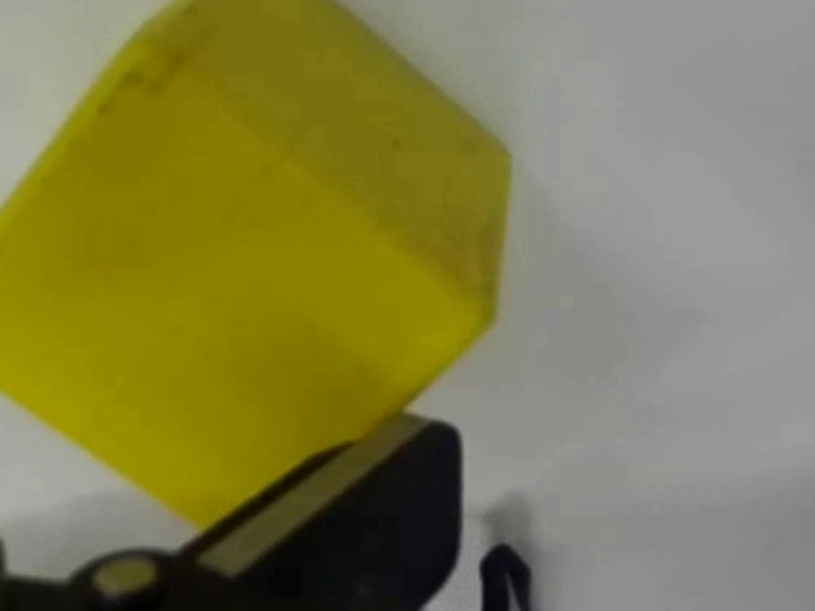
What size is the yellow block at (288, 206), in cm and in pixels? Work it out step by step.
Real span ≈ 6.6 cm
Edges: (97, 455), (401, 61)
Span in the image = √((401 − 97)² + (455 − 61)²) = 498 px
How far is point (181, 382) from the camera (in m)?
0.132
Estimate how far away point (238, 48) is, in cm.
12.8
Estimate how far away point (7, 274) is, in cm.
12.6
